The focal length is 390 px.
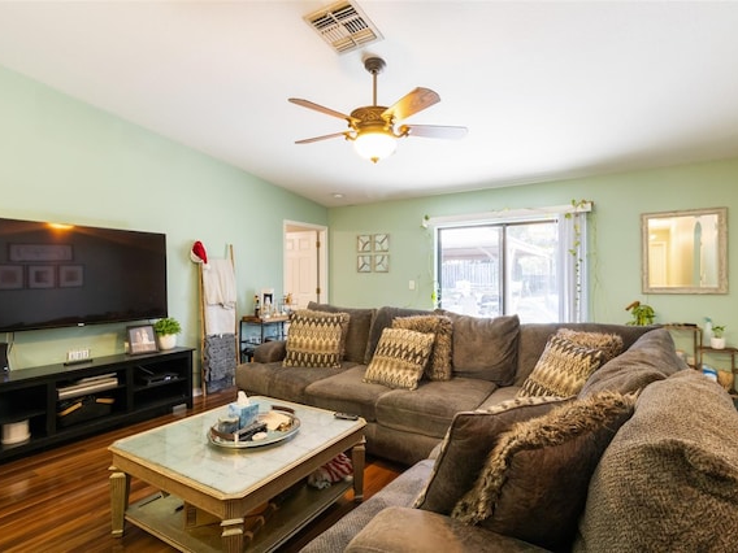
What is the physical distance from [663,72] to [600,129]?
78 centimetres

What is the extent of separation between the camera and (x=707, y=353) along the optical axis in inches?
141

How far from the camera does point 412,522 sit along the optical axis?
0.95 metres

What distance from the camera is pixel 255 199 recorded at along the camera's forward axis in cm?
492

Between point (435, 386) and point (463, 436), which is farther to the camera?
point (435, 386)

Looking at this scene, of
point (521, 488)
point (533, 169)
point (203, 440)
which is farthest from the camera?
point (533, 169)

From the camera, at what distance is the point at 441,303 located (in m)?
5.19

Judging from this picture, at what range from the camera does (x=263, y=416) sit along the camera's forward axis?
7.02ft

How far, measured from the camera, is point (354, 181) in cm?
477

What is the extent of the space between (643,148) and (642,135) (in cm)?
29

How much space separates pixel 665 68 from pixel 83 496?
4.25 metres

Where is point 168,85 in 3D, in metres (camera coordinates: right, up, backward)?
(-1.55, 1.49, -3.06)

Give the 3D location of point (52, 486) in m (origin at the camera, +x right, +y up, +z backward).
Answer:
(-1.91, -1.27, -2.40)

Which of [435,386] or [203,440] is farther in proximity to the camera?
[435,386]

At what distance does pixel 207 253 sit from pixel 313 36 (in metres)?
2.76

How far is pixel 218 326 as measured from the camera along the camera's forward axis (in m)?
4.37

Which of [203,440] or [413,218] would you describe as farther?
[413,218]

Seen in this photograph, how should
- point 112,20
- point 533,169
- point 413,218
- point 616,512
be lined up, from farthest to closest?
point 413,218, point 533,169, point 112,20, point 616,512

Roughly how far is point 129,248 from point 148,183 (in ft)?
2.37

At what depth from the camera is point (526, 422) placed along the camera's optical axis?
96cm

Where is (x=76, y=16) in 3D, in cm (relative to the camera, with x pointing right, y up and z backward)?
(-179, 159, -242)

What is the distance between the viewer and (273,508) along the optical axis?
1.86 metres

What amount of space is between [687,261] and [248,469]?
425 cm
